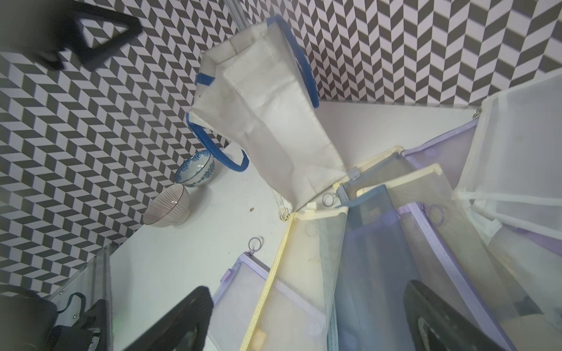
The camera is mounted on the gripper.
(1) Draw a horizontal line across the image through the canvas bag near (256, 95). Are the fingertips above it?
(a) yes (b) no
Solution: b
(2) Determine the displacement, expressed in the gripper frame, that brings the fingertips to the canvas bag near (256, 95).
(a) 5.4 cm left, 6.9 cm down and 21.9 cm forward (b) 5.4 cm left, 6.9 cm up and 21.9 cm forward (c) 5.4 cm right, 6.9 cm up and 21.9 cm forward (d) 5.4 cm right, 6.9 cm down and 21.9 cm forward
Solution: b
